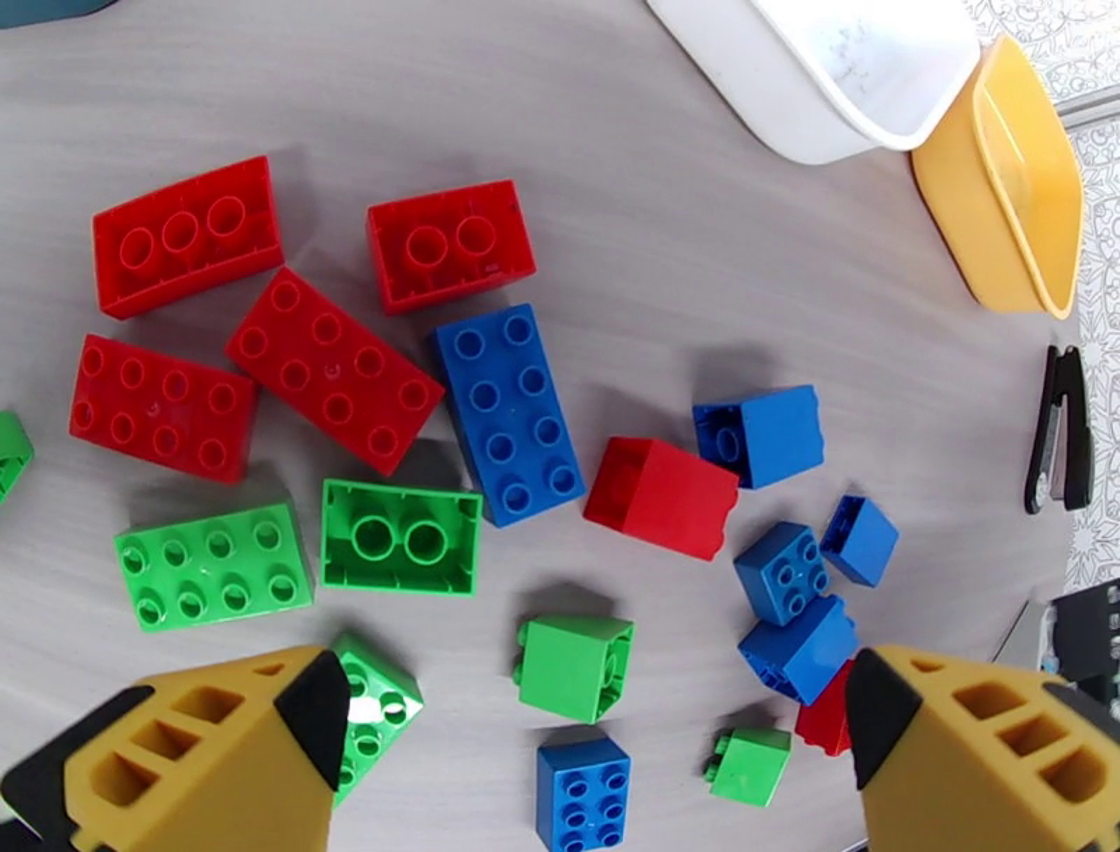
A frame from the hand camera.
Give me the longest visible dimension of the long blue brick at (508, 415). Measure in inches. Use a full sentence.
The real-world length of the long blue brick at (508, 415) comes to approximately 2.5in.
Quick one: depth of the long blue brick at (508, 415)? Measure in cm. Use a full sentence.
The long blue brick at (508, 415) has a depth from the camera of 18.0cm.
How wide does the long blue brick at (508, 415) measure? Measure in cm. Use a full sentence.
The real width of the long blue brick at (508, 415) is roughly 3.3cm.
